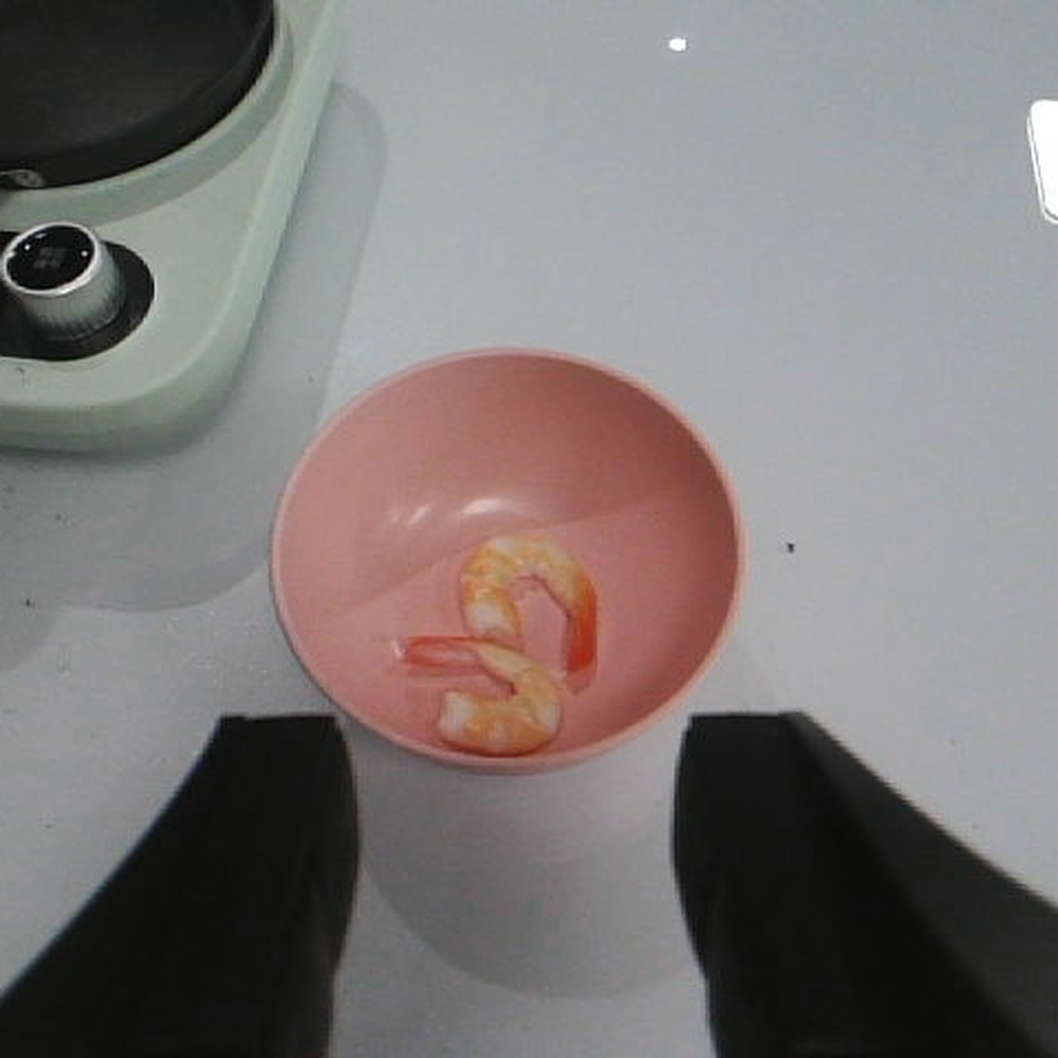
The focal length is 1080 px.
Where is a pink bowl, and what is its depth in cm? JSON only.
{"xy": [483, 441], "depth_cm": 35.5}
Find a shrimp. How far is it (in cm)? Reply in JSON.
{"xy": [492, 726], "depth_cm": 31.6}
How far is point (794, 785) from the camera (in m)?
0.100
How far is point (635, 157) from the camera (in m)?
0.468
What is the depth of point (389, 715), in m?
0.319
